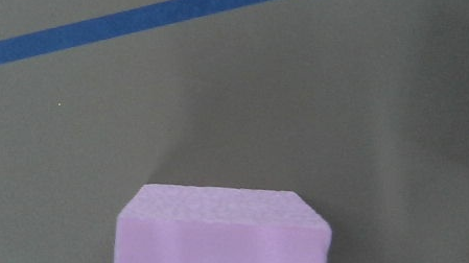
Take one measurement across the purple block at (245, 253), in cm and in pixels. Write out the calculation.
Actual span ≈ 5.8 cm
Edges: (115, 253), (326, 253)
Span in the image = 326 − 115 = 211 px
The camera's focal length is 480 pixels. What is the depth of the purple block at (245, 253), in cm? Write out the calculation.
Depth = focal length × actual span ÷ span in the image = 480 × 5.8 ÷ 211 = 13.2 cm
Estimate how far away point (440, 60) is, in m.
0.20
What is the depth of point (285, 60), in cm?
19.9
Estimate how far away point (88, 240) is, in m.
0.20
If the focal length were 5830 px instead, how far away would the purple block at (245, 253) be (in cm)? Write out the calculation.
Depth = focal length × actual span ÷ span in the image = 5830 × 5.8 ÷ 211 = 160.3 cm
